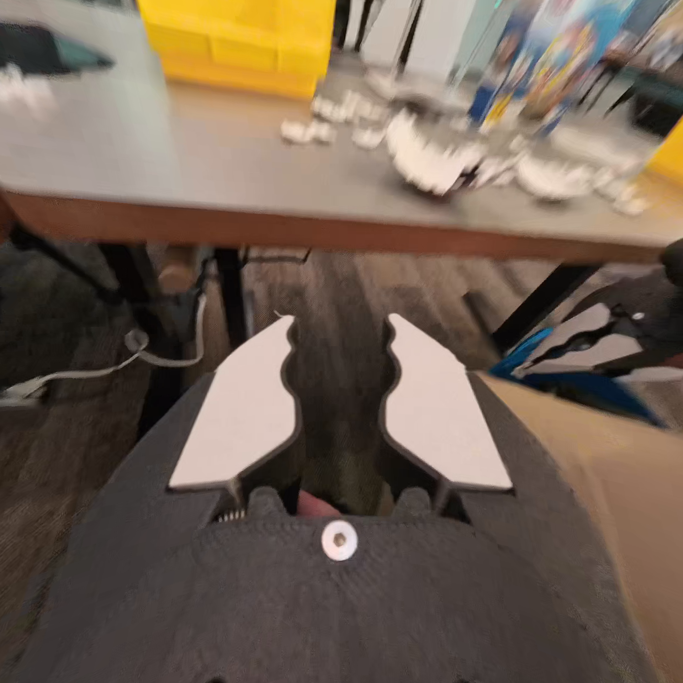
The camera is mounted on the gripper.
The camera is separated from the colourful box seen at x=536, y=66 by 46.7 cm.
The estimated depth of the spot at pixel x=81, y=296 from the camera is 95.1 cm.
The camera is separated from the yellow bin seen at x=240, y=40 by 32.7 cm.
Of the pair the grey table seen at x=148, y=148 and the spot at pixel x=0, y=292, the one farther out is the spot at pixel x=0, y=292.
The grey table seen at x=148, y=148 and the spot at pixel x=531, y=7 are 57.0 cm apart.
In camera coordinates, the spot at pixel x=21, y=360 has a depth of 78.3 cm.
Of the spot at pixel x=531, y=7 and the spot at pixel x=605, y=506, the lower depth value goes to the spot at pixel x=605, y=506.
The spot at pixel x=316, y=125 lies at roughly 33.8 cm from the camera.
